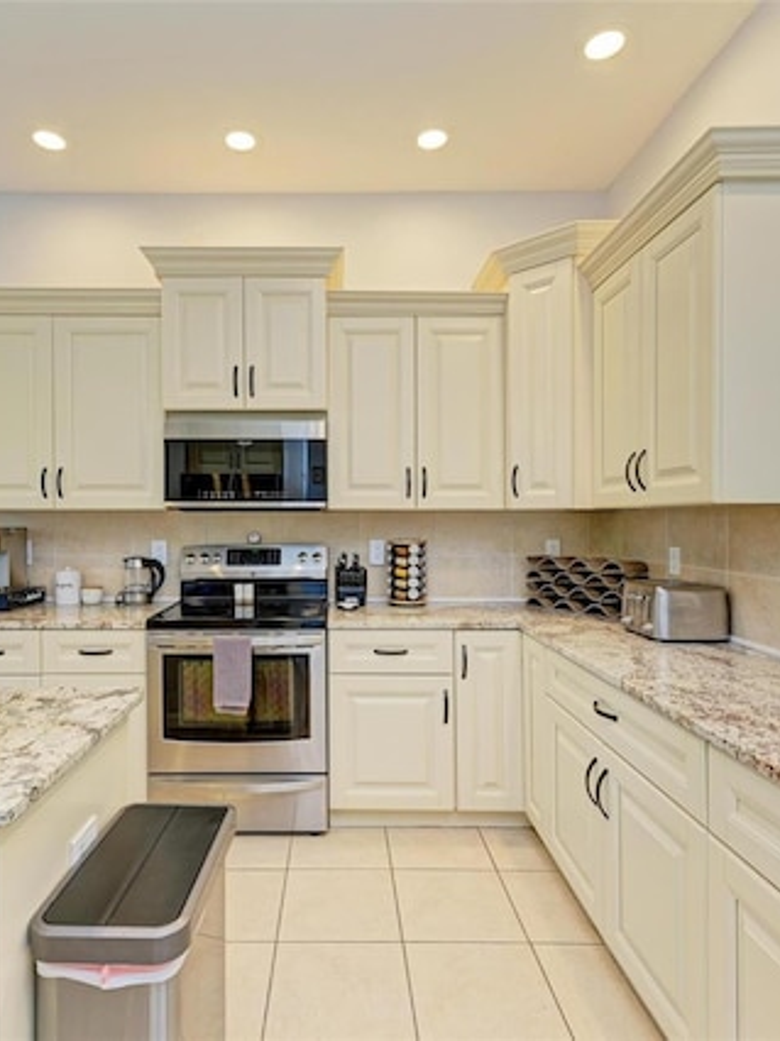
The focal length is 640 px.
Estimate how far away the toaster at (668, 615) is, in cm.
216.4
